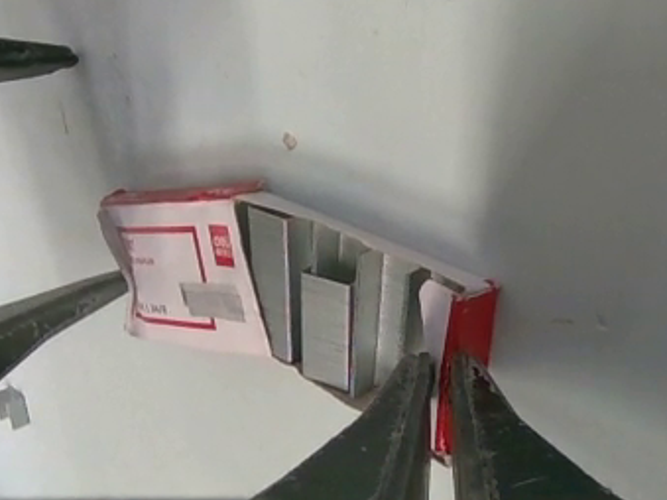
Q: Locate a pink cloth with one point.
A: Not visible.
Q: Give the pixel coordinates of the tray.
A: (x=471, y=339)
